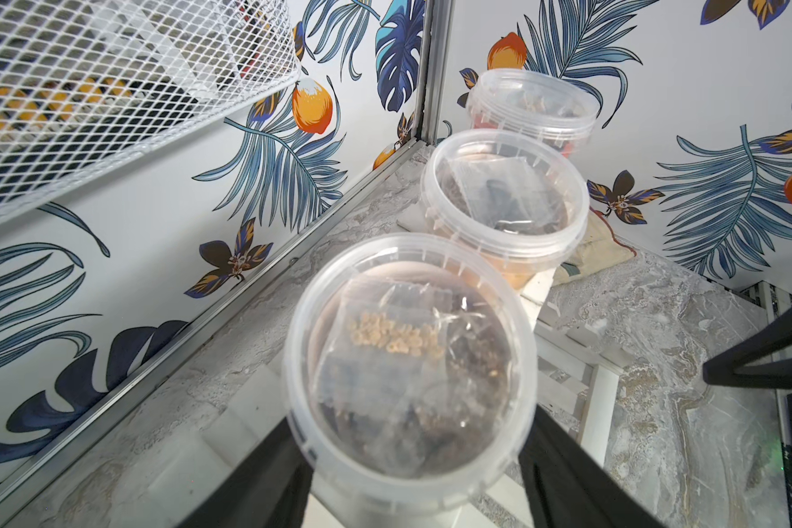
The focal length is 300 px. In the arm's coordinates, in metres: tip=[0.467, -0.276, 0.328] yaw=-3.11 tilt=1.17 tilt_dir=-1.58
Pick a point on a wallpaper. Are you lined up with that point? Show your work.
Wallpaper: at (114, 264)
Spot straight below the gripper: (396, 494)
Error right in the picture ≈ -0.314 m
Error up in the picture ≈ 0.178 m
Picture right, in the arm's axes = (cos(yaw), sin(yaw)) = (cos(-3.11), sin(-3.11)) = (-1.000, -0.032)
Picture up, in the arm's axes = (-sin(yaw), cos(yaw)) = (0.032, -1.000)
Move = error right × picture right + error up × picture up = -0.314 × (-1.000, -0.032) + 0.178 × (0.032, -1.000) = (0.320, -0.168) m
Target = tip + move = (0.467, -0.276) + (0.320, -0.168) = (0.787, -0.444) m
Length of the move = √(0.320² + (-0.168)²) = 0.361 m
Lined up (within 0.02 m)? 0.361 ≥ 0.02, so no
